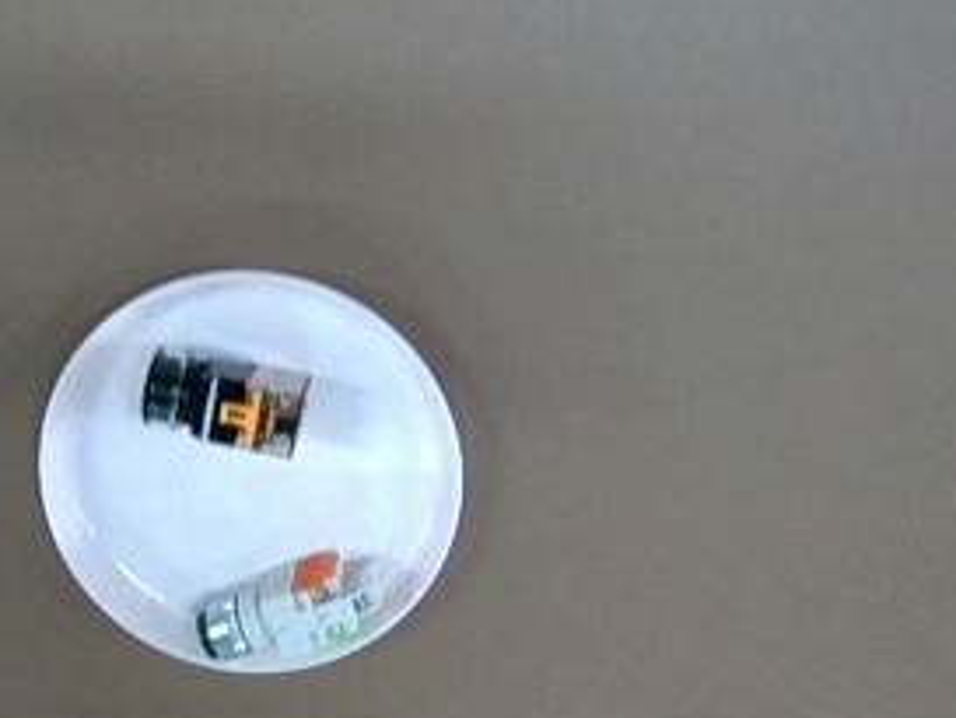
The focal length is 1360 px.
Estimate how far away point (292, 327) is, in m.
0.585
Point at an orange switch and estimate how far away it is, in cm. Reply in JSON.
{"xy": [229, 401], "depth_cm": 56.3}
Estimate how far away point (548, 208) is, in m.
0.574
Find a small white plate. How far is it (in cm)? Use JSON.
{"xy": [120, 502], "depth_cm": 60.9}
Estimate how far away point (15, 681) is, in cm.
63.6
